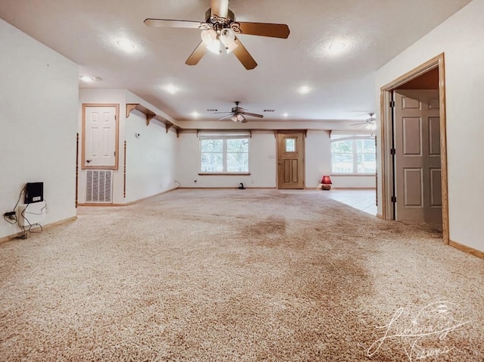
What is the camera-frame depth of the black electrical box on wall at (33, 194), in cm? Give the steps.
Edges: (33, 182), (33, 203)
True size across the line of sight ≈ 24.8 cm
Size in pixels = 203 - 182 = 21 px
Focal length ≈ 200 px
Depth = focal length * true size / size in pixels = 200 * 24.8 / 21 = 236.2 cm
